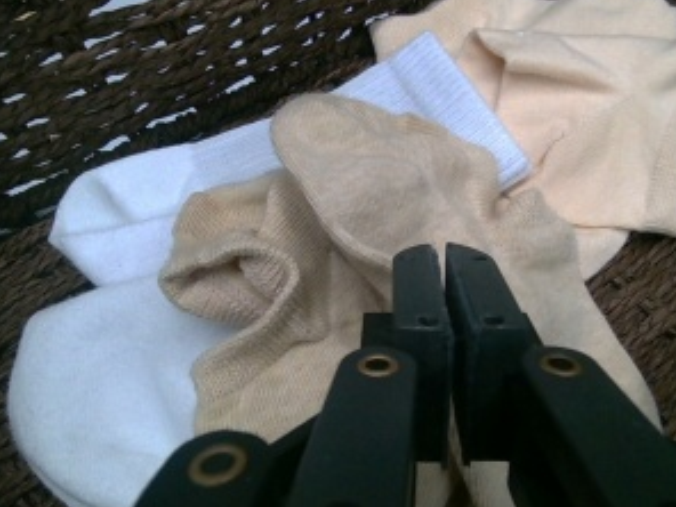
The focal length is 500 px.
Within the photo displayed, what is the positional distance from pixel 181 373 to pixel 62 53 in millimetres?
99

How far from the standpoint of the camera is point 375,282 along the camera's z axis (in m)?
0.112

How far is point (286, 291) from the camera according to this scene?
102 mm

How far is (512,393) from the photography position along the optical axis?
0.245 ft

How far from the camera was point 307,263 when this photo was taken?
4.47 inches

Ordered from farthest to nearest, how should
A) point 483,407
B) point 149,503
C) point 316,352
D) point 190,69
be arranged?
point 190,69, point 316,352, point 483,407, point 149,503

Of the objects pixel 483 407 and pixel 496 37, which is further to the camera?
pixel 496 37

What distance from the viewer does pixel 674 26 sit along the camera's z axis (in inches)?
7.19

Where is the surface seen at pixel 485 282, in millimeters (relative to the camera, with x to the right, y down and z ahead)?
(27, 5, 89)

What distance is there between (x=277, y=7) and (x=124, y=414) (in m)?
0.140

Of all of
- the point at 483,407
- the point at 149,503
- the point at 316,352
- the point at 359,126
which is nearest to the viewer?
the point at 149,503

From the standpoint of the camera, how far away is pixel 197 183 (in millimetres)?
178

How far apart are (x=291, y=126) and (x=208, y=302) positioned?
5.0 cm

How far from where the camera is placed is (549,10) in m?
0.199

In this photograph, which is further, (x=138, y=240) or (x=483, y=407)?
(x=138, y=240)

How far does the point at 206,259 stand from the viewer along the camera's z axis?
0.377ft

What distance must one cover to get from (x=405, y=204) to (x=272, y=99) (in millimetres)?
105

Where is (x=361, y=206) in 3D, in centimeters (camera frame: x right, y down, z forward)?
(0.6, -1.1, 11.3)

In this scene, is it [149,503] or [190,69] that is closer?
[149,503]

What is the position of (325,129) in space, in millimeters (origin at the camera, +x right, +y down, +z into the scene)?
(-3, -33, 131)

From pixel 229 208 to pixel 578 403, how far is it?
0.099 metres

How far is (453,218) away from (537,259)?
2.6 centimetres

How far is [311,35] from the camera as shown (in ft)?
0.642
